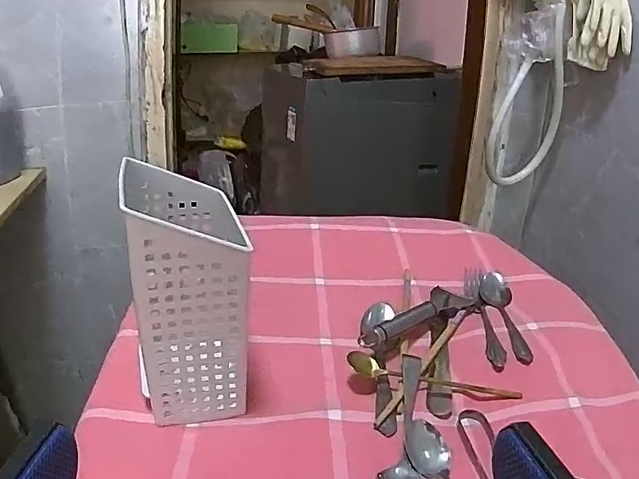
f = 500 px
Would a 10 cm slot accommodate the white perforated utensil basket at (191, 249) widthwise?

Yes.

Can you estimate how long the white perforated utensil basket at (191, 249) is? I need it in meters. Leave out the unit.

0.184

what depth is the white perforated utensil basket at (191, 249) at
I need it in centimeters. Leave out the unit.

28.7

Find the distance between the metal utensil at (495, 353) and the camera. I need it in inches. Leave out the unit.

16.5

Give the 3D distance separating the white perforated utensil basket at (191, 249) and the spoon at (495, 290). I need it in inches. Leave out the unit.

14.1

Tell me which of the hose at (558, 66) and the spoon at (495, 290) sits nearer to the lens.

spoon

